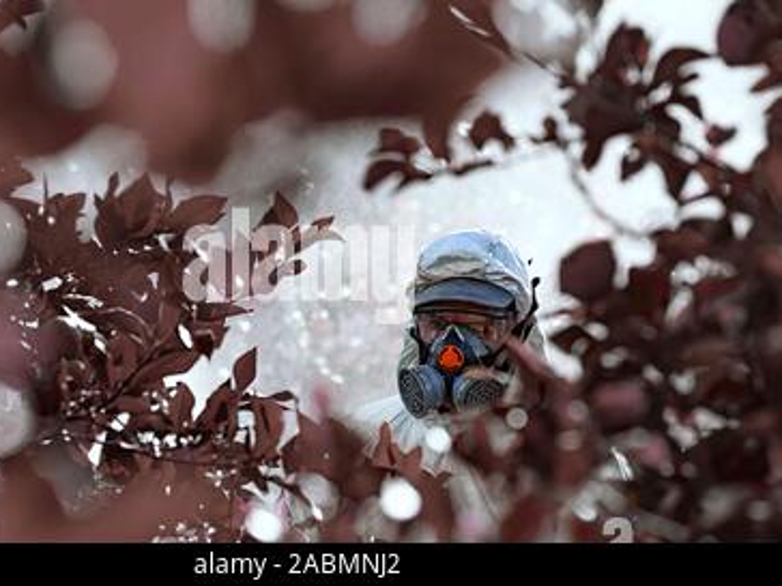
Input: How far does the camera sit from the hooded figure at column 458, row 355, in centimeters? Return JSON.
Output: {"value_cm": 283.7}
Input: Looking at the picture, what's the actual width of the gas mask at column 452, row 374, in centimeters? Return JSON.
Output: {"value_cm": 16.8}
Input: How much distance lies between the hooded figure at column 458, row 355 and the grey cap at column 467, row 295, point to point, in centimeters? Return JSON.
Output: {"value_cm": 10.1}
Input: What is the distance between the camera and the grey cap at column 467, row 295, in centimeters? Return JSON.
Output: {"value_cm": 281.8}
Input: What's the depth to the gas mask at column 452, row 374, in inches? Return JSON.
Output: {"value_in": 111.5}
